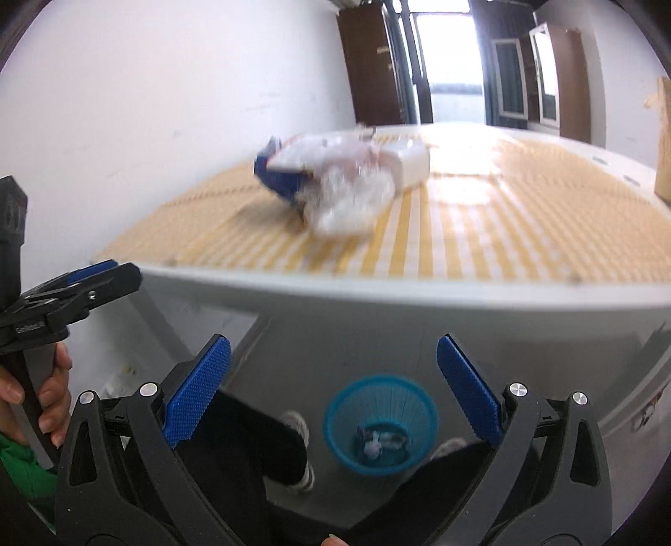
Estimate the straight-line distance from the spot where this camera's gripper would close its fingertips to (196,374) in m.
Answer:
0.072

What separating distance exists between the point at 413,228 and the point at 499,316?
12.0cm

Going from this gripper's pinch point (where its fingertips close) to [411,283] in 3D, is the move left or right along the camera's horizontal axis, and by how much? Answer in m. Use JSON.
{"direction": "right", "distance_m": 0.052}

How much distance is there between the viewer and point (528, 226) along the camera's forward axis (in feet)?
0.662

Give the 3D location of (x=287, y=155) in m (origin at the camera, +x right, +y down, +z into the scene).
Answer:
(-0.055, -0.131, 0.284)

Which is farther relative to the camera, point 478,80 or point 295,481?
point 478,80

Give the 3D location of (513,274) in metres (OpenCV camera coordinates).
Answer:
(0.131, 0.007, 0.155)

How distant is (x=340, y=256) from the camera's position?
0.704ft

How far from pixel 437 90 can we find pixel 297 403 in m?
3.812

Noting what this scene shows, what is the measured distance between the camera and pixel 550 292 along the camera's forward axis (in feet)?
0.432

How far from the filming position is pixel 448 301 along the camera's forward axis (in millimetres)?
152

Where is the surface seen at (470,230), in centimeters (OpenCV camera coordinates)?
(12.6, -3.2, 21.4)

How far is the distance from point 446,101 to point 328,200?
371.0 centimetres

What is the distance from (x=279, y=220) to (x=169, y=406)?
0.870 feet

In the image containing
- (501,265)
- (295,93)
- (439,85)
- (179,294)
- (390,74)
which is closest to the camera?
(501,265)

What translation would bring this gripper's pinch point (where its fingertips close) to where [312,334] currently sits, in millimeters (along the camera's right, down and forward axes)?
(-96, 267, 984)

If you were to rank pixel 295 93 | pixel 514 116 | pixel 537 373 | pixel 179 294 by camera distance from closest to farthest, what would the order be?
pixel 179 294, pixel 537 373, pixel 295 93, pixel 514 116

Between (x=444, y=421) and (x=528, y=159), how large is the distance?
30.92 inches

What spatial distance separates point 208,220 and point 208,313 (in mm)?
622

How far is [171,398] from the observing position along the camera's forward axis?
2.57 inches

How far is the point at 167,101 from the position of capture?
573mm

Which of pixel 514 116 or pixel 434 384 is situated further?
pixel 514 116

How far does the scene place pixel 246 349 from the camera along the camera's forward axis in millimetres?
1062

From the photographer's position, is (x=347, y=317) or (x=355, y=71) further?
(x=355, y=71)

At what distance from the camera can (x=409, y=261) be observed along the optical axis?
19.3 cm

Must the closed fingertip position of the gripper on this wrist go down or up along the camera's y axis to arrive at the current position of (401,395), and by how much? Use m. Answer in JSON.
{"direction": "down", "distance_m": 0.311}

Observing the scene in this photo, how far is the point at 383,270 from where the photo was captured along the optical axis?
18.9 centimetres
